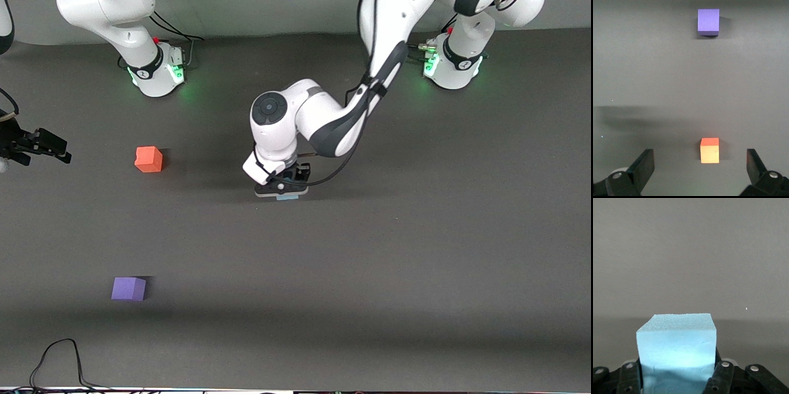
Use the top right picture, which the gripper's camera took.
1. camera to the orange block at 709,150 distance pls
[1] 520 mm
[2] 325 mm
[1]
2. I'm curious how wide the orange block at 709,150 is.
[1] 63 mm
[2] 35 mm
[1]
